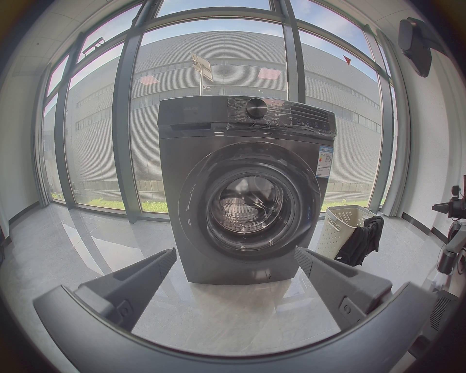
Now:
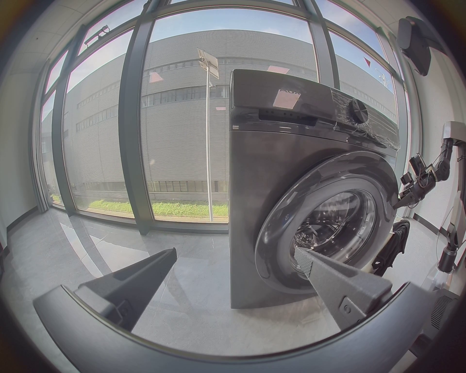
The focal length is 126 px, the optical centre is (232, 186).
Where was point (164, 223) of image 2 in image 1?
[150, 214]
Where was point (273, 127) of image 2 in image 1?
[182, 134]
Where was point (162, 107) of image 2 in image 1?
[147, 115]
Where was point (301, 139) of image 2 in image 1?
[201, 139]
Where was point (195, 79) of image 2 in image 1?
[174, 90]
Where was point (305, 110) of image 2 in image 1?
[201, 119]
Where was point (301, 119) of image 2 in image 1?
[200, 126]
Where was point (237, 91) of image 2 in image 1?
[160, 116]
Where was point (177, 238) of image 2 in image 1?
[160, 226]
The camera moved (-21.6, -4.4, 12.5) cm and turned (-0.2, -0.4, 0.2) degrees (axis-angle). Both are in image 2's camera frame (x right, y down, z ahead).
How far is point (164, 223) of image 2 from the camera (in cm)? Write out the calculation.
Match in image 1: (150, 214)
Lens distortion: too large to triangulate
Depth ≈ 101.3 cm
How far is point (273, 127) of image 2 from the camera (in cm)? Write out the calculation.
Match in image 1: (182, 134)
Lens distortion: too large to triangulate
Depth ≈ 20.8 cm
